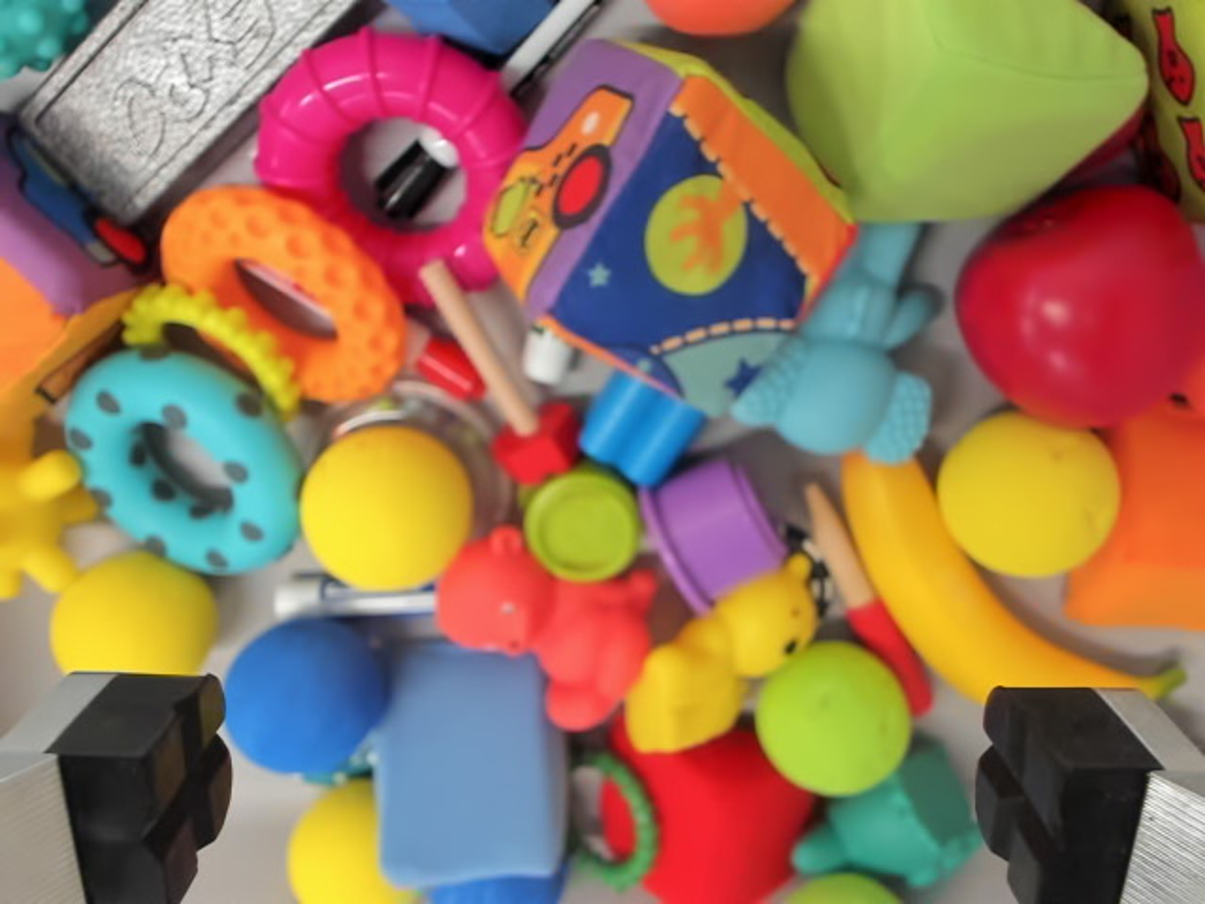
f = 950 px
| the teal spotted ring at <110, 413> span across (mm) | 89 |
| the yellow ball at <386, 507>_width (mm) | 61 |
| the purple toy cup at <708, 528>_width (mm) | 41 |
